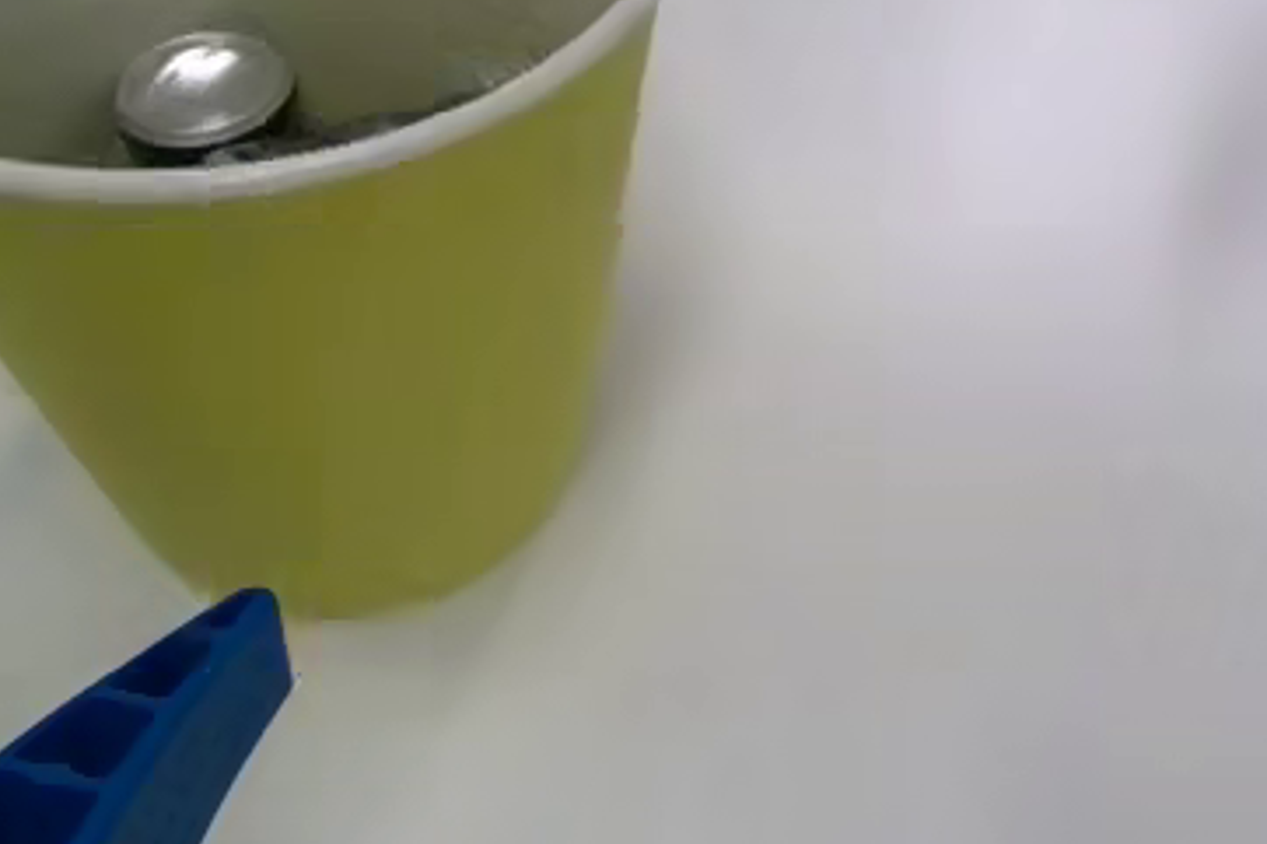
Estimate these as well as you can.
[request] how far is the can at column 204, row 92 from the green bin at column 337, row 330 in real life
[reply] 0.158 m
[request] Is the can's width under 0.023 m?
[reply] nope
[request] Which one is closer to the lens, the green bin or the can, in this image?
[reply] the green bin
